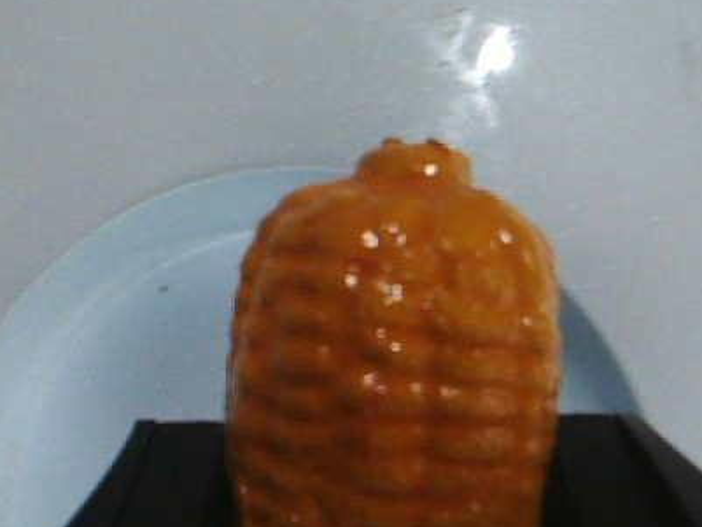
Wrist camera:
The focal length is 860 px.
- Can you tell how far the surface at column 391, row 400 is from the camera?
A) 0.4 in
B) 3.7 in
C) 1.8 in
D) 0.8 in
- B)
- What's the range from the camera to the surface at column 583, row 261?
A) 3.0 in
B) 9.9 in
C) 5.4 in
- B)
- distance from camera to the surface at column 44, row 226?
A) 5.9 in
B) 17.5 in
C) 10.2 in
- C)
